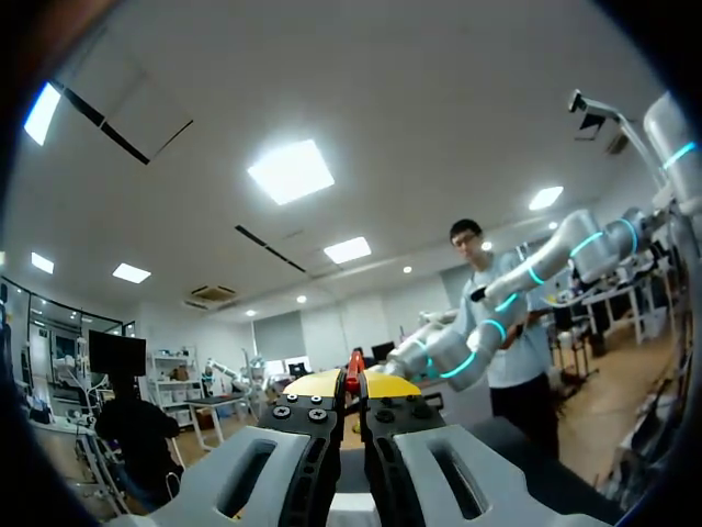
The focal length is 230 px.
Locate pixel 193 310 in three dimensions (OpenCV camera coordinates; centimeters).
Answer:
(-351.1, 83.4, 408.0)

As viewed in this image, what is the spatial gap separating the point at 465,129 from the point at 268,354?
5867 mm

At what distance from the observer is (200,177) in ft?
4.887

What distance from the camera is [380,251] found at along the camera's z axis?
3.870 metres

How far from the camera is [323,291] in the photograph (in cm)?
474.7

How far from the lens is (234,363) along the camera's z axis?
190.75 inches

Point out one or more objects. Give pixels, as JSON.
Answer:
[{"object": "red tape", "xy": [353, 368]}]

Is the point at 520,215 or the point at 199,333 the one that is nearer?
the point at 520,215

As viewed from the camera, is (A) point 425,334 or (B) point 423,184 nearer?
(A) point 425,334

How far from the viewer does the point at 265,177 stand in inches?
66.24

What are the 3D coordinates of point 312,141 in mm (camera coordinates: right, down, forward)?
(-326, -959, 1498)

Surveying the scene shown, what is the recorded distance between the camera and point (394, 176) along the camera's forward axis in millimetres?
2185

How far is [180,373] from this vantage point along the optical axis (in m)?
3.203

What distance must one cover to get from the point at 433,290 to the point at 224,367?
4357 mm

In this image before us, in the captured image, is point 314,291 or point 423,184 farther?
point 314,291

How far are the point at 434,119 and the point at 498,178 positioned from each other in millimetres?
1528

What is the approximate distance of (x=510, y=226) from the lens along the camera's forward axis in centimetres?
384.6

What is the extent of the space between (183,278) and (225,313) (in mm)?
1999
